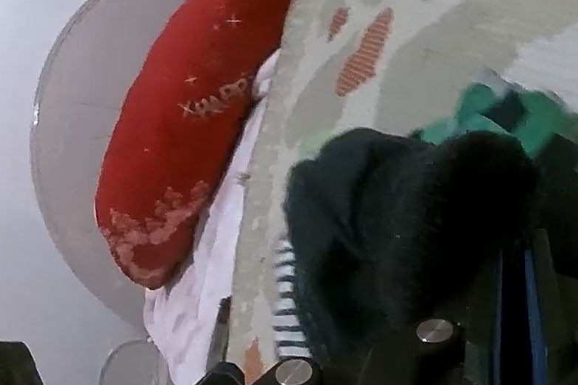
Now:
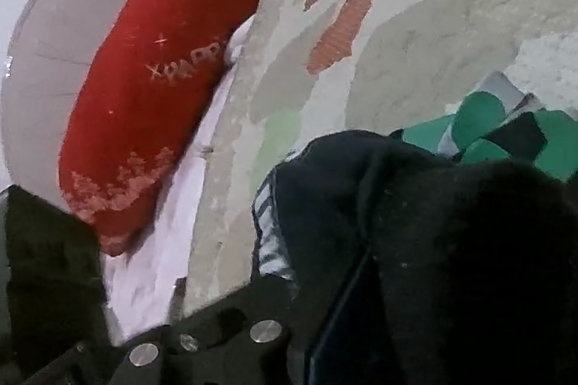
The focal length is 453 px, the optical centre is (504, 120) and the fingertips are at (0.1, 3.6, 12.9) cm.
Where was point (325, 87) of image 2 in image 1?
[354, 106]
